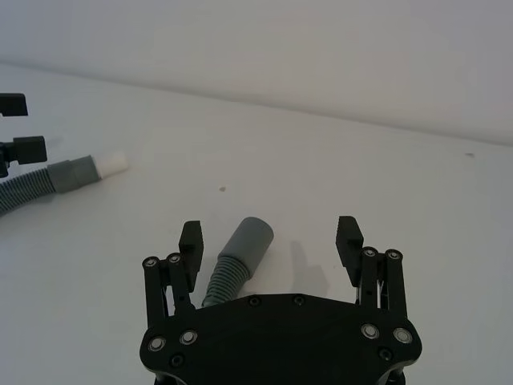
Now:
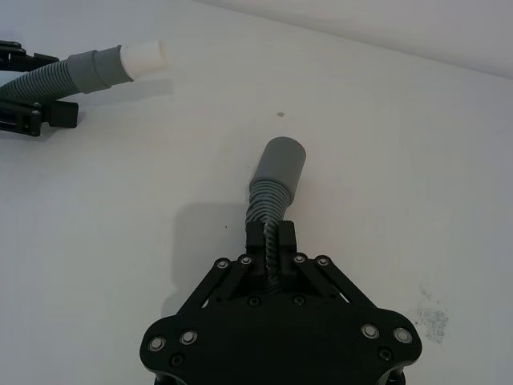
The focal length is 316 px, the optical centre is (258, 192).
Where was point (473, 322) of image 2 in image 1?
hidden
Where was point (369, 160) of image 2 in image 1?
[301, 223]
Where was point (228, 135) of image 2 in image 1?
[175, 214]
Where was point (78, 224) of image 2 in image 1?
[36, 318]
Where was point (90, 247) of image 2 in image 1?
[46, 340]
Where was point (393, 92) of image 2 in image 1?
[320, 158]
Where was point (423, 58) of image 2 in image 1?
[345, 124]
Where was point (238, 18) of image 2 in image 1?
[183, 103]
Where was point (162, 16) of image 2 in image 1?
[114, 107]
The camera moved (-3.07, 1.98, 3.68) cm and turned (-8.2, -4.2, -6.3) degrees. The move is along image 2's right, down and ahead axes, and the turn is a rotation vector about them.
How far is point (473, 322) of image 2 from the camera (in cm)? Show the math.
Match in image 1: hidden, so can't triangulate
Depth by eye ≈ 19.6 cm
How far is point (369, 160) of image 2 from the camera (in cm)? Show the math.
Match in image 1: (301, 223)
Lens distortion: small
With the camera's turn undone = (301, 223) rotated by (8.2, 4.2, 6.3) degrees = (323, 184)
Parallax in x = 323 - 369 = -46 px
Pixels from centre = 323 - 258 = 65 px
Depth = (focal length × move right - pixels from centre × move ahead) / parallax = (316 × (-3.07) - 65 × 3.68) / (-46) = (-970.12 - 239.2) / (-46) = -1209.32 / (-46) = 26.3 cm
